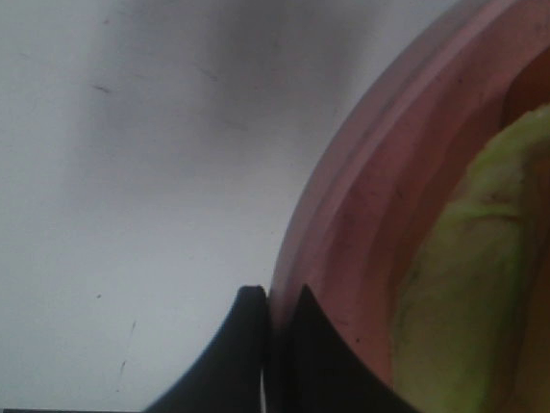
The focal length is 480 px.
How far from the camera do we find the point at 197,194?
0.225m

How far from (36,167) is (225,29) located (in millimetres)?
96

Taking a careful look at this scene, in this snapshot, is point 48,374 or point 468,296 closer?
point 468,296

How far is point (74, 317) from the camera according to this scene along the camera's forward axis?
0.749ft

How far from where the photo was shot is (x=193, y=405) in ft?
0.226

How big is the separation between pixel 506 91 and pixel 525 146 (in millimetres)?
14

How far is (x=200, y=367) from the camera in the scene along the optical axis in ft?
0.265

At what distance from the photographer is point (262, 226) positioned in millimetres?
245

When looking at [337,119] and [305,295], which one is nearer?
[305,295]

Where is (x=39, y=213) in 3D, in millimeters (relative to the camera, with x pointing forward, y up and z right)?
(203, -3, -99)

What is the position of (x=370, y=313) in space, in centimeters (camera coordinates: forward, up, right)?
(13.1, -2.9, 2.6)

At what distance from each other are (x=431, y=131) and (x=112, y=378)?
0.686 feet

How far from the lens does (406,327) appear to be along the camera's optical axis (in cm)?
13.0

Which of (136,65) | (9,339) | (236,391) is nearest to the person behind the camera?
(236,391)

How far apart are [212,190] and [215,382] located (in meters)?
0.157

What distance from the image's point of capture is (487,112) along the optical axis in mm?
120

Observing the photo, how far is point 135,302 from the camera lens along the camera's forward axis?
9.31 inches

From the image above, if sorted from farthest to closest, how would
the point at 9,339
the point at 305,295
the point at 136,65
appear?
the point at 9,339 > the point at 136,65 > the point at 305,295

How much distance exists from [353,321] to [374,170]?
0.041 m

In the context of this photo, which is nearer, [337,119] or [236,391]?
[236,391]

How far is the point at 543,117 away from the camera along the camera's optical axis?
120 millimetres

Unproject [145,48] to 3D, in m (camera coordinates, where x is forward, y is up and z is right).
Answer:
(0.192, 0.063, -0.052)

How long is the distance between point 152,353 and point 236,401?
0.646 feet
